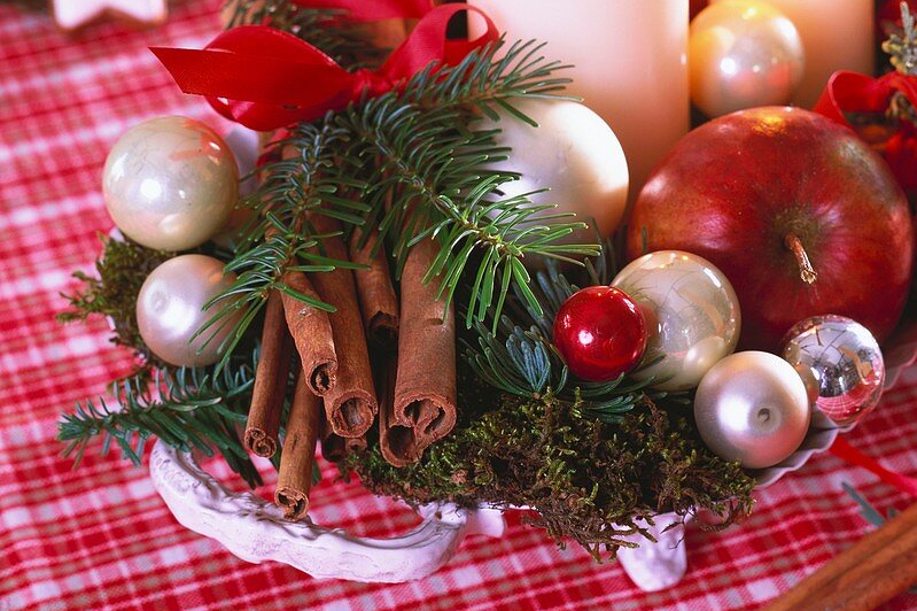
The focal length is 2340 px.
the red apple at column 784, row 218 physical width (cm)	7.8
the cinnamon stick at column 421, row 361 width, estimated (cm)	1.5
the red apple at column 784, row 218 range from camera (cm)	66.1
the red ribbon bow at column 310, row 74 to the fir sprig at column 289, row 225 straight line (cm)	4.7
